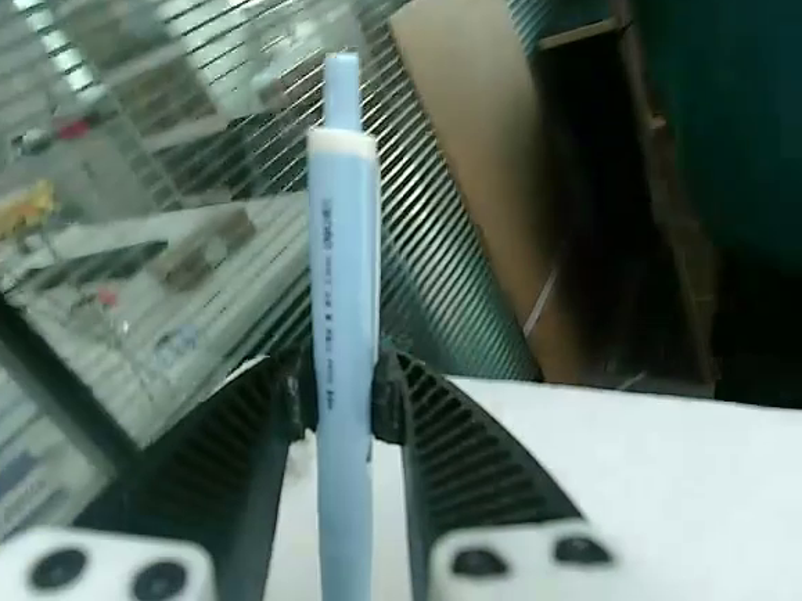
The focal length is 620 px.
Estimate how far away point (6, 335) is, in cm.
63.2
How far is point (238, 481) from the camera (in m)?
0.09
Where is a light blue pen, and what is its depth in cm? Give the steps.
Position in the image: (338, 270)
Edges: (313, 327), (378, 325)
Span in pixels = √((378 − 313)² + (327 − 325)²) = 65 px
Real span ≈ 1.4 cm
Depth = focal length × real span ÷ span in pixels = 620 × 1.4 ÷ 65 = 13.4 cm
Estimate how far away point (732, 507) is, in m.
0.40
